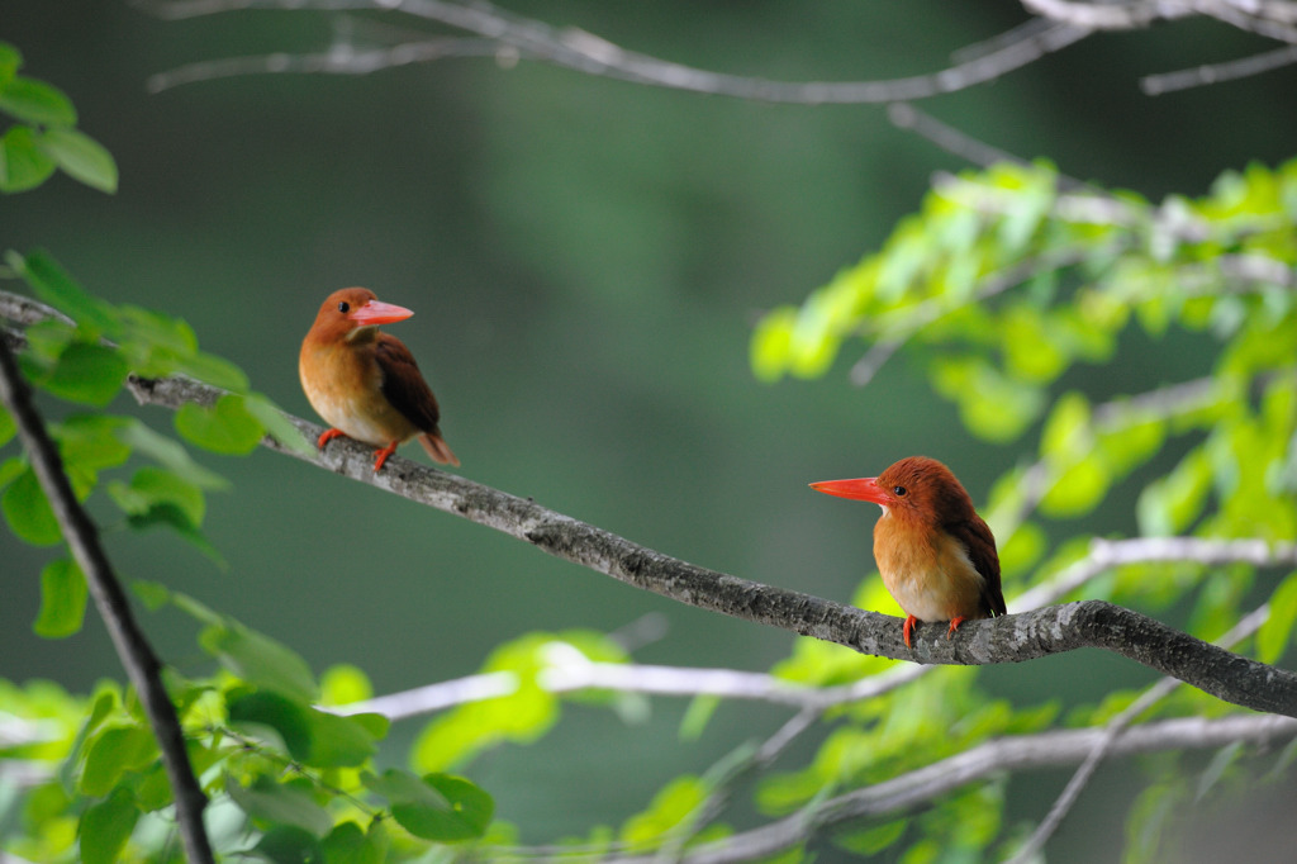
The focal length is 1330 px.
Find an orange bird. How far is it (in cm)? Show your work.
Position in the image: (930, 542)
Edge pixels: (883, 473), (974, 615)
Size in the image = sqrt((974 - 883)^2 + (615 - 473)^2) = 169 px
True size: about 12.0 cm
Distance from the camera = focal length * true size / size in the image = 1330 * 12.0 / 169 = 94.4 cm
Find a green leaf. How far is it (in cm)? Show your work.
Position in the image: (435, 805)
Edge pixels: (362, 781), (489, 821)
Size in the image = sqrt((489 - 362)^2 + (821 - 781)^2) = 133 px
True size: about 8.4 cm
Distance from the camera = focal length * true size / size in the image = 1330 * 8.4 / 133 = 84.0 cm
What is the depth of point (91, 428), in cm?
74.3
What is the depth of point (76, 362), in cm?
73.9
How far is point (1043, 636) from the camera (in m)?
0.792
